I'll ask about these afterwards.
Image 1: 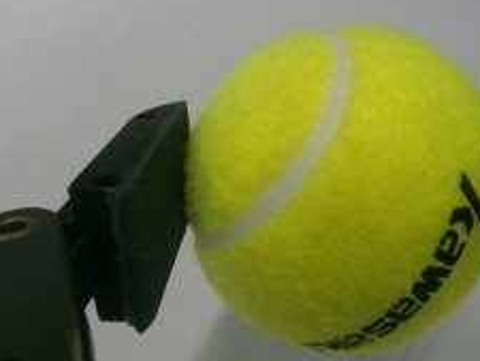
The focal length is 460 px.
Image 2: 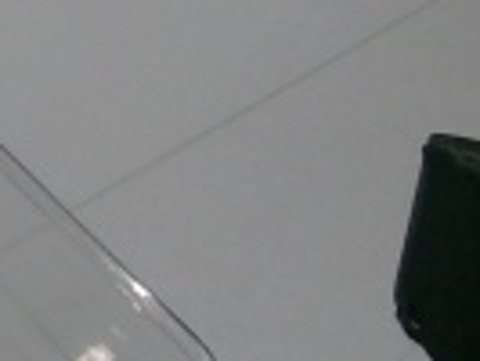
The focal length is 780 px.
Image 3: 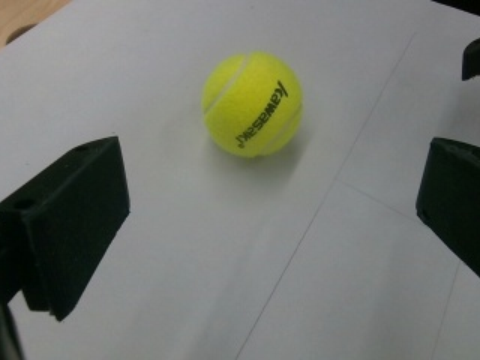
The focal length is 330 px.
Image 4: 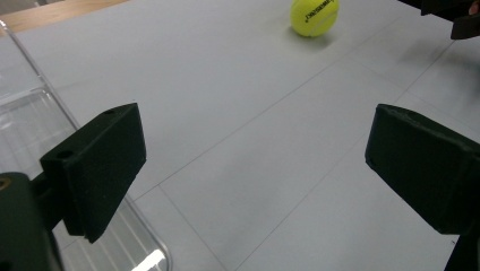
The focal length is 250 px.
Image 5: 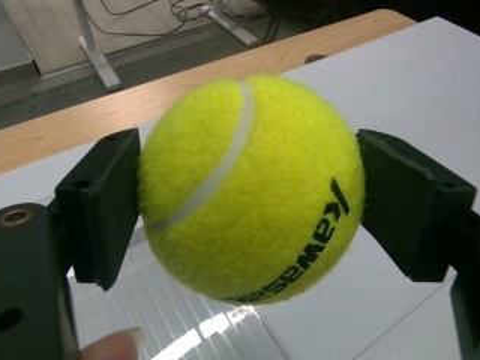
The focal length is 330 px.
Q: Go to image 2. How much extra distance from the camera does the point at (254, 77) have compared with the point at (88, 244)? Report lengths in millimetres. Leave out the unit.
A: 81
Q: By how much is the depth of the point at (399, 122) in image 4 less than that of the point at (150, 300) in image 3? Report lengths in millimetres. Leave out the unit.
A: 108
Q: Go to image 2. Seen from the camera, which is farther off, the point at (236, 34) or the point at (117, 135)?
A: point at (236, 34)
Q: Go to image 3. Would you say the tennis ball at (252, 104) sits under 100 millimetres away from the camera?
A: no
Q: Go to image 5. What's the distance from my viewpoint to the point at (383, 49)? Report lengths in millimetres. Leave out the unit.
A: 505
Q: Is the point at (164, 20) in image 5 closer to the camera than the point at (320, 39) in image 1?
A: no
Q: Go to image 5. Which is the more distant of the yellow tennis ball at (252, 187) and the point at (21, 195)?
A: point at (21, 195)
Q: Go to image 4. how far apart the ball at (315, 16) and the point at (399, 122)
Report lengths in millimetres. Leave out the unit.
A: 293
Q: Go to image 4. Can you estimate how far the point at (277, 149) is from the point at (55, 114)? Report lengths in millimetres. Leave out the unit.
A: 215
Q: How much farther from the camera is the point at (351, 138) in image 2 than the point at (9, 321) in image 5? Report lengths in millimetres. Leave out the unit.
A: 236
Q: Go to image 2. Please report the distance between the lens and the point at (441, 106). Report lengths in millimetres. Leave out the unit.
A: 319
